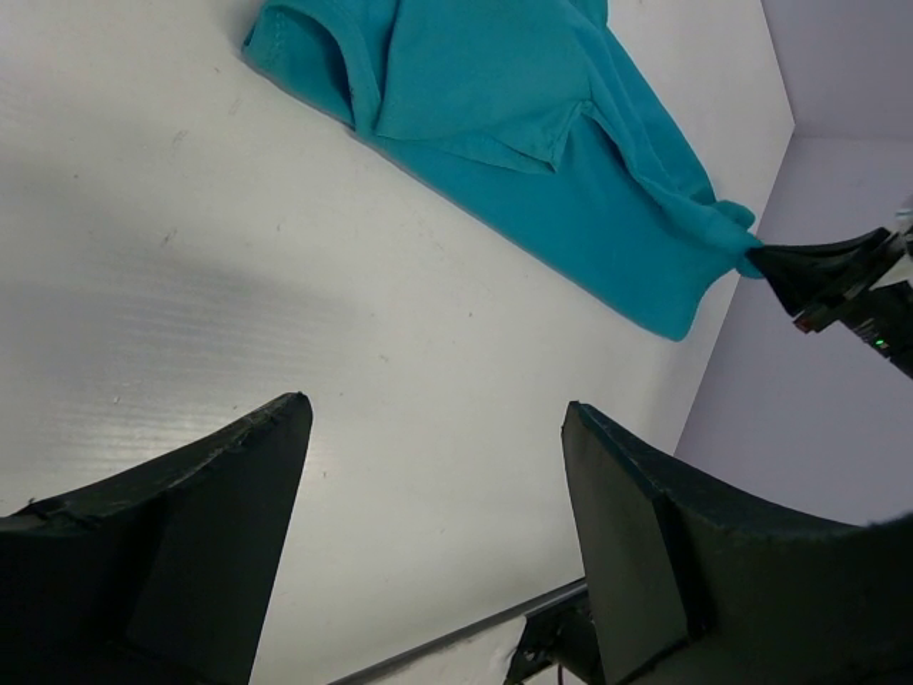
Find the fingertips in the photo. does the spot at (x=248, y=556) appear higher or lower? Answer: In the photo, the spot at (x=248, y=556) appears lower than the fingertips.
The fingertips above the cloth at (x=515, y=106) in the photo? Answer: No.
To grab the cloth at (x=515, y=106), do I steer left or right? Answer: My answer: right.
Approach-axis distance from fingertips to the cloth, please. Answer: 21.9 centimeters forward.
